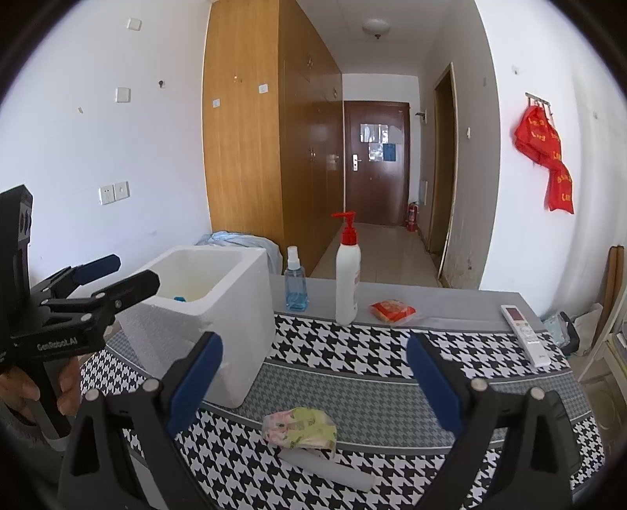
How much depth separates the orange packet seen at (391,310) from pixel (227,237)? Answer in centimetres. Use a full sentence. From the viewpoint, pixel (227,237) is farther than the orange packet seen at (391,310) by approximately 113 centimetres.
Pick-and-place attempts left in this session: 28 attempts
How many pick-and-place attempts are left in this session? There are 28 attempts left in this session.
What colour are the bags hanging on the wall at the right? The hanging bags are red.
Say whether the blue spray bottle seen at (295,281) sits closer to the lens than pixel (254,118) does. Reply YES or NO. YES
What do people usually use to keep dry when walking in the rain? An umbrella or raincoat
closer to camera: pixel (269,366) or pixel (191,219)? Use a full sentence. In the comparison between pixel (269,366) and pixel (191,219), the closer to the camera is pixel (269,366).
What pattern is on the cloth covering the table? The cloth has a black and white houndstooth pattern with grey bands.
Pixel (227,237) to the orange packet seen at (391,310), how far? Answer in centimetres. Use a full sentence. As the crow flies, pixel (227,237) to the orange packet seen at (391,310) is 138 centimetres.
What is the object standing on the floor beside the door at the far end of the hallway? It is a fire extinguisher.
